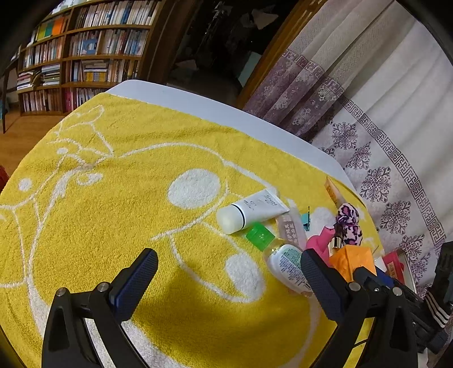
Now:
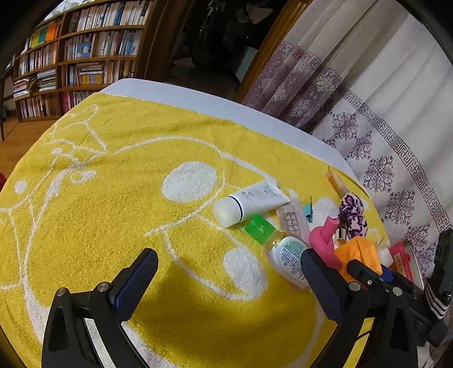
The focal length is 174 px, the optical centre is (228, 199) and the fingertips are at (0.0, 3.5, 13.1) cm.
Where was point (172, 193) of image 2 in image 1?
[177, 199]
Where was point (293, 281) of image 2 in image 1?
[290, 286]
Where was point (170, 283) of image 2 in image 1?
[176, 286]
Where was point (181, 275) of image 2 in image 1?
[186, 278]
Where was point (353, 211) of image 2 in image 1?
[349, 221]
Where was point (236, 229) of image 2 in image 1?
[238, 236]
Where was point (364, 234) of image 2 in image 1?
[359, 243]
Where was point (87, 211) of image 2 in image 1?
[94, 214]
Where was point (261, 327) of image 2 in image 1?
[259, 328]
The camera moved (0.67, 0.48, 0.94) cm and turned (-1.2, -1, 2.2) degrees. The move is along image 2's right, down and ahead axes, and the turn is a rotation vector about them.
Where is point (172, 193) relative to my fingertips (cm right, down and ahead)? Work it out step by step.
Same point in image 1: (177, 199)
Lens distortion: small
With the camera's turn undone = (177, 199) rotated by (1.2, 1, -2.2) degrees = (180, 197)
Shift in x = 180 − 172 = 8 px, too small to triangulate
Depth ≈ 17.0 cm
Right of the camera ≈ -5.7 cm
Down from the camera ≈ -0.6 cm
From the fingertips = (right, down, depth) − fingertips = (-5.7, -0.6, 17.0) − (0.0, 3.5, 13.1) = (-5.7, -4.1, 3.9) cm
Is that point where the fingertips would close? no
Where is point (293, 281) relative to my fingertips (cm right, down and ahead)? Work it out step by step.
Same point in image 1: (290, 286)
Lens distortion: too large to triangulate
Depth ≈ 14.9 cm
Right of the camera ≈ 6.3 cm
Down from the camera ≈ 8.1 cm
From the fingertips = (right, down, depth) − fingertips = (6.3, 8.1, 14.9) − (0.0, 3.5, 13.1) = (6.3, 4.6, 1.8) cm
Is that point where the fingertips would close? no
